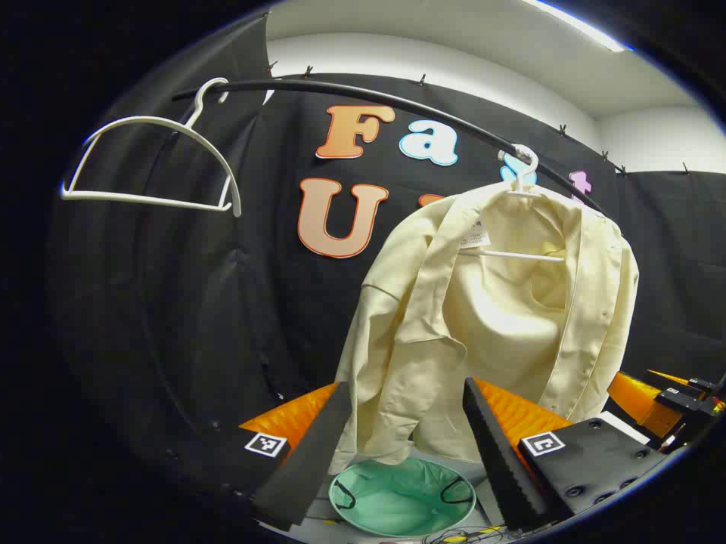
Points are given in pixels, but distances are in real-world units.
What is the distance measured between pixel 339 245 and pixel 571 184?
0.70m

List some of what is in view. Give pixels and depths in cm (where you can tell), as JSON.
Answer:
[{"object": "round green hamper", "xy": [401, 501]}, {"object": "cream shirt", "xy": [499, 326], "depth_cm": 27.9}, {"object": "curved black rail", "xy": [392, 102], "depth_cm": 20.8}, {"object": "empty white hanger", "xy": [155, 163]}]

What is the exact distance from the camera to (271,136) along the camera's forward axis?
31.73 inches

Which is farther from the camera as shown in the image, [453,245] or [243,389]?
[243,389]

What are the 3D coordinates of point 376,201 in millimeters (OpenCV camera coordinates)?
(41, -270, 783)

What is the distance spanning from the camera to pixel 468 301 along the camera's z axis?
0.30 meters

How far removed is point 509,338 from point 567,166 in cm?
93.6

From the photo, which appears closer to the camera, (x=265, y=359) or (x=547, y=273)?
(x=547, y=273)

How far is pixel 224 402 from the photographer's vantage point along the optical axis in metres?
0.69

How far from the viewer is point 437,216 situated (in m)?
0.30

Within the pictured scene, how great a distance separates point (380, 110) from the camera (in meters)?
0.76

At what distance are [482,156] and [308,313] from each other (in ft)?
3.14

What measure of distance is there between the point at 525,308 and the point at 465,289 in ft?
0.33

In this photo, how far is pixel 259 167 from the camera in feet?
2.70

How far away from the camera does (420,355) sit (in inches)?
12.77

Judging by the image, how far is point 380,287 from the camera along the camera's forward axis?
29.6cm

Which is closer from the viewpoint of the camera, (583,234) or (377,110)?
(583,234)

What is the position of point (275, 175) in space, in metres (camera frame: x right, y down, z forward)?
(-0.363, -0.428, 0.852)
